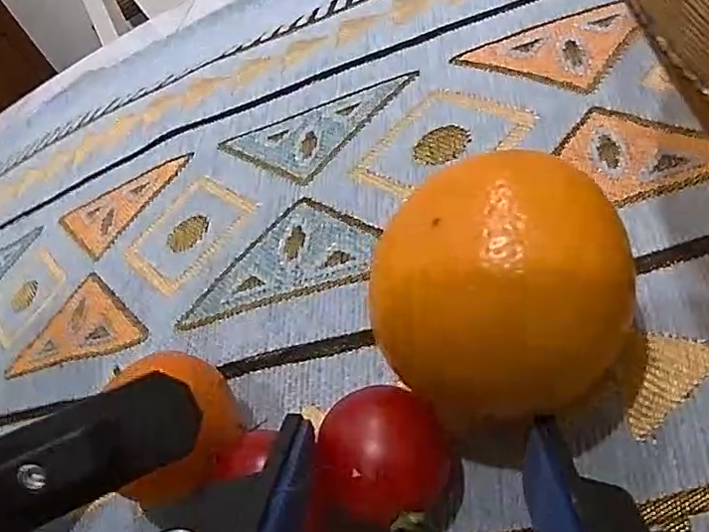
Which way should the camera pan to push the large orange at (502, 270) further from the centre of the view, left or right?
A) left
B) right
A

Would taping a card over the right half of the image leave the large orange at (502, 270) mostly uncovered?
A) yes
B) no
B

